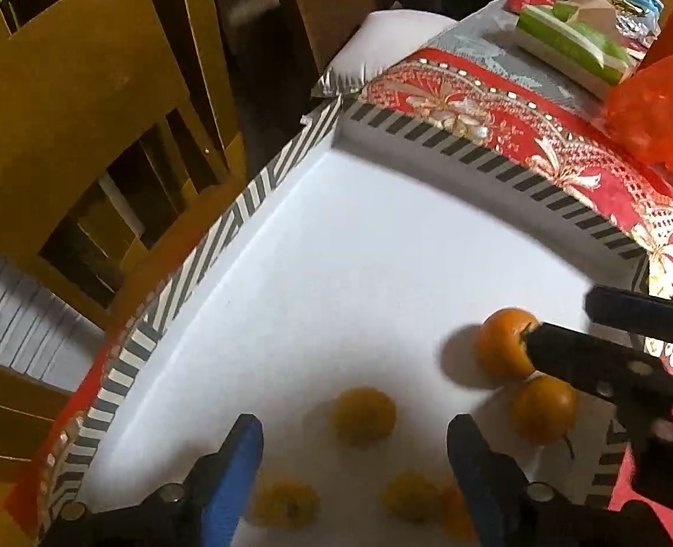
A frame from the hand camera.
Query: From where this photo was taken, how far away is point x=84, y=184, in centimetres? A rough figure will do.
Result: 40
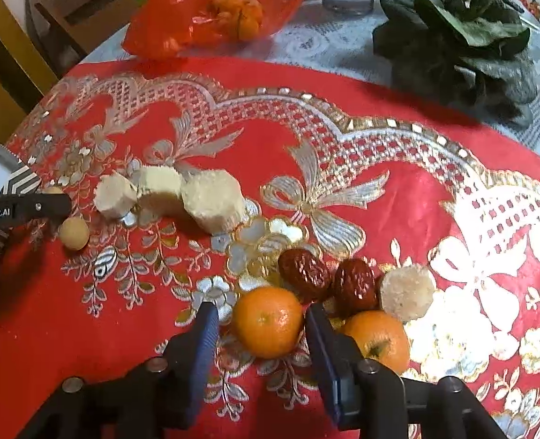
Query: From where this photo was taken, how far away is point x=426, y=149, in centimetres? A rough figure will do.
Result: 17
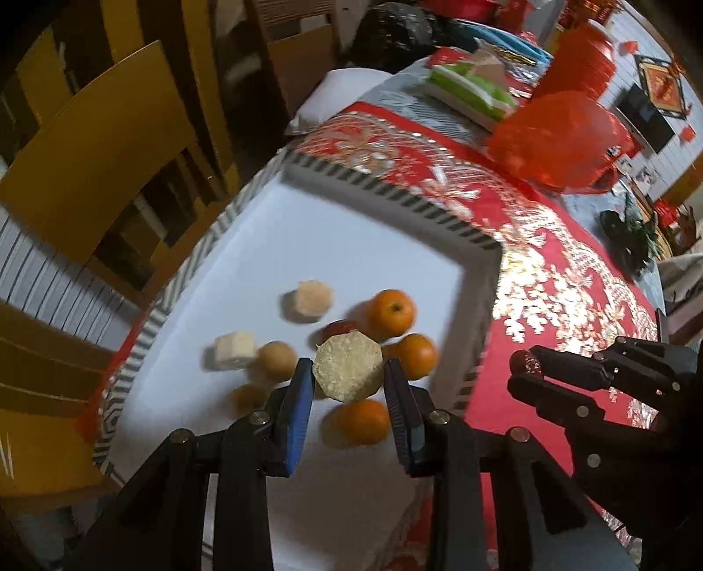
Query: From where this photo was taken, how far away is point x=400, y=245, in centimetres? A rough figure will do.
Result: 24
